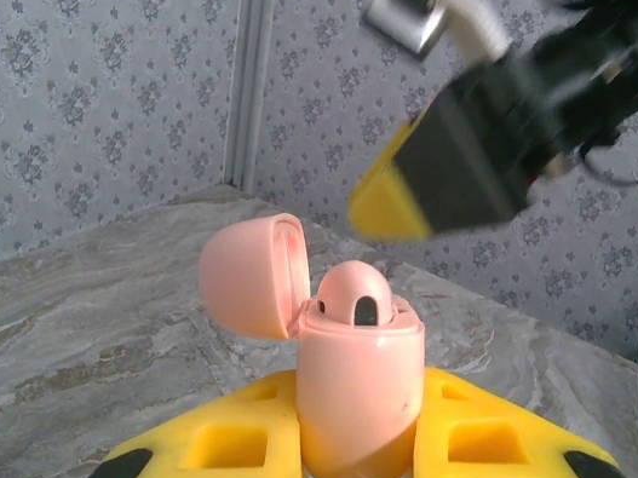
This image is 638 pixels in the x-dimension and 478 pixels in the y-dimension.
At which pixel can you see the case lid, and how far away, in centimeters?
(252,275), 8.5 centimeters

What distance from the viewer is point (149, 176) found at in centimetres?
75.5

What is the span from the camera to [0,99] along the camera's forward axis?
529 millimetres

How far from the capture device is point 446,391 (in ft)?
0.265

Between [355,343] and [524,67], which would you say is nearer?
[355,343]

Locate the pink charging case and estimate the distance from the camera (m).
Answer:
(358,386), 0.069 m

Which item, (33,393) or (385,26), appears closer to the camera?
(385,26)

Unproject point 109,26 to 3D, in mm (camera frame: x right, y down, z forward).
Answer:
(-263, -268, 602)

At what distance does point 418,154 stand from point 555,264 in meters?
0.589

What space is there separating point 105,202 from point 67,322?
0.813ft

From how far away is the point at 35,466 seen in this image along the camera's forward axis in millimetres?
368

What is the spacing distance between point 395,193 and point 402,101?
57.5cm

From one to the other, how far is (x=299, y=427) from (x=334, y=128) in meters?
0.761

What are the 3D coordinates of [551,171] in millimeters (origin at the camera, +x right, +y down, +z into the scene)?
(103, -30, 202)

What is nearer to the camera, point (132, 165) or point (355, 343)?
point (355, 343)

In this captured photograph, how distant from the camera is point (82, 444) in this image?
38.8 cm

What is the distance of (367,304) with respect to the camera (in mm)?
73

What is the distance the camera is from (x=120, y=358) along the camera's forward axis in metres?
0.471

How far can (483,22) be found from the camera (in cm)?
21.7
